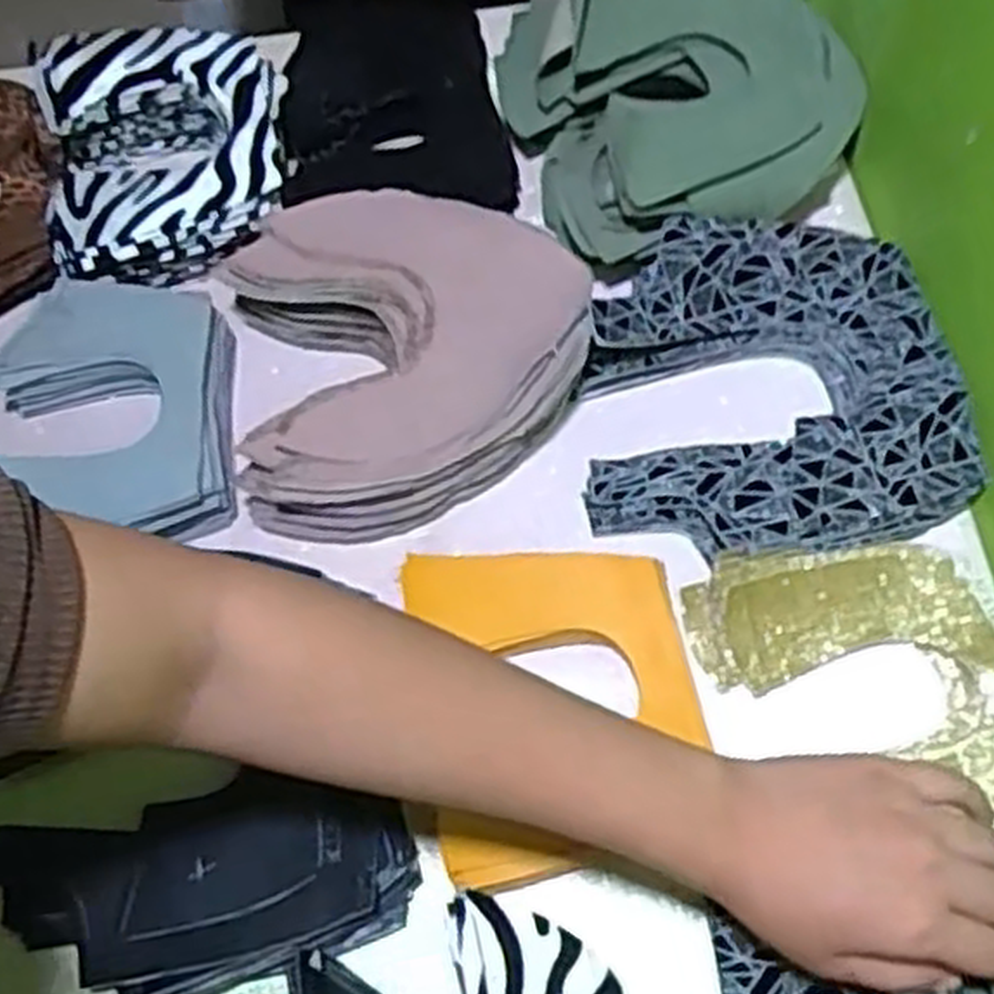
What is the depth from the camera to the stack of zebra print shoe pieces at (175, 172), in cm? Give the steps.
Edge pixels: (160, 26), (160, 286)
Actual span across the line of sight ~ 15.4 cm
Apparent span = 286 - 26 = 260 px
Focal length ~ 1140 px
Depth = focal length * actual span / apparent span = 1140 * 15.4 / 260 = 67.5 cm
